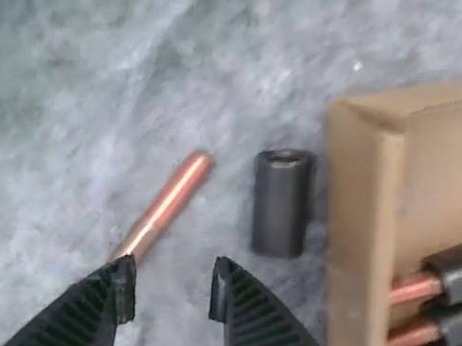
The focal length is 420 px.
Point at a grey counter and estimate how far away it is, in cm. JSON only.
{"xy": [9, 89], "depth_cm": 12.8}
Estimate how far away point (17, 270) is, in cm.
15.1
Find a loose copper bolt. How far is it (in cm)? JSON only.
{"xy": [164, 203], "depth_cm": 14.0}
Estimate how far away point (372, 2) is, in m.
0.129
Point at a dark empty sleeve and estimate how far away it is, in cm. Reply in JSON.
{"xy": [281, 203], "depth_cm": 13.5}
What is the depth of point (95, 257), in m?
0.151
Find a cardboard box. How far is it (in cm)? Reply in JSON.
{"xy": [357, 212], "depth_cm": 12.2}
